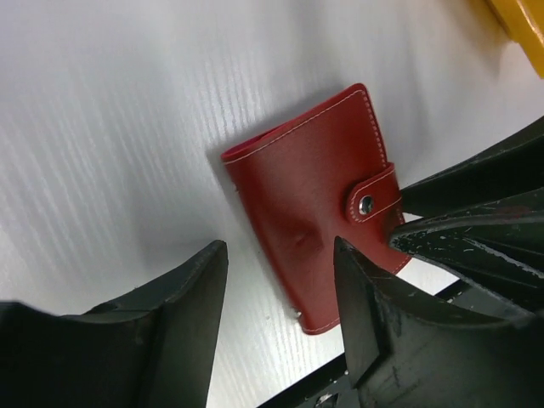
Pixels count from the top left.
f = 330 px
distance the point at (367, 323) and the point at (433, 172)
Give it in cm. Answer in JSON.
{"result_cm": 15.8}

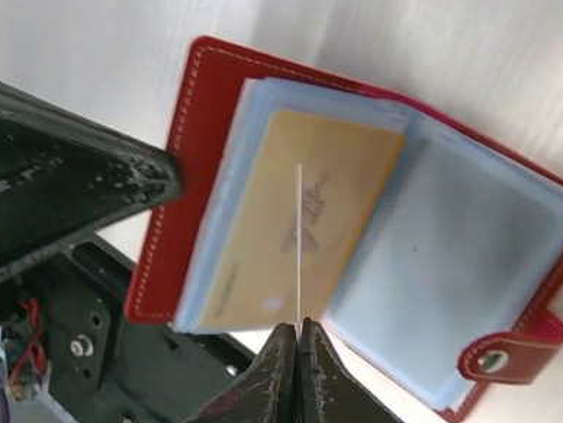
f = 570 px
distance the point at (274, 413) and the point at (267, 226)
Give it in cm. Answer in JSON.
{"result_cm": 10.7}

